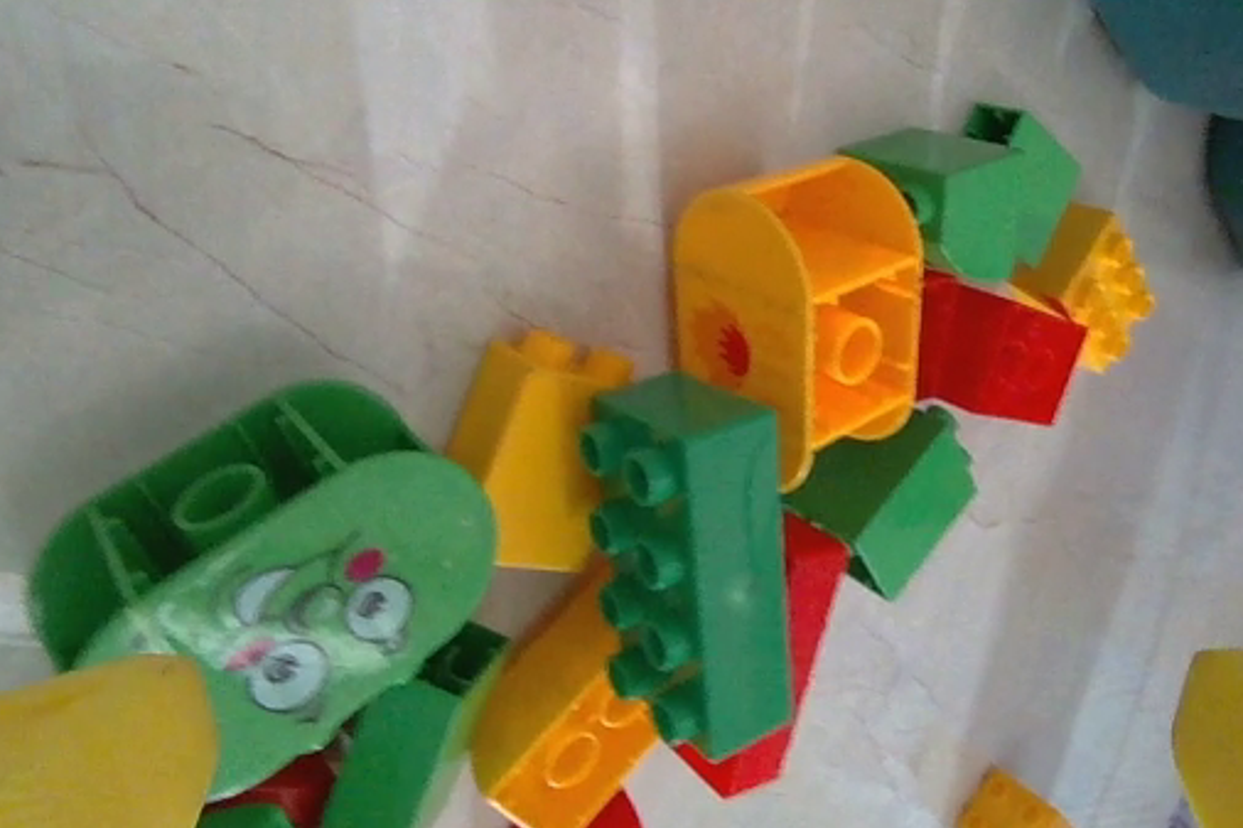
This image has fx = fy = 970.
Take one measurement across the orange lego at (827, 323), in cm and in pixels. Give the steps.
True span ≈ 4.9 cm
Edges: (676, 329), (916, 320)
Span in the image = √((916 − 676)² + (329 − 320)²) = 240 px
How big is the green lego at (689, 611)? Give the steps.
True span ≈ 6.8 cm
Edges: (675, 374), (698, 749)
Span in the image = √((698 − 675)² + (749 − 374)²) = 376 px
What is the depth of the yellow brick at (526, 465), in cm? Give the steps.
True span ≈ 4.4 cm
Edges: (504, 566), (556, 336)
Span in the image = √((556 − 504)² + (566 − 336)²) = 236 px
Distance = focal length × true span / span in the image = 970 × 4.4 / 236 = 18.1 cm
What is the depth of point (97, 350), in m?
0.14
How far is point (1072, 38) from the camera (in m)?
0.27
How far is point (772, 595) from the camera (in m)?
0.17
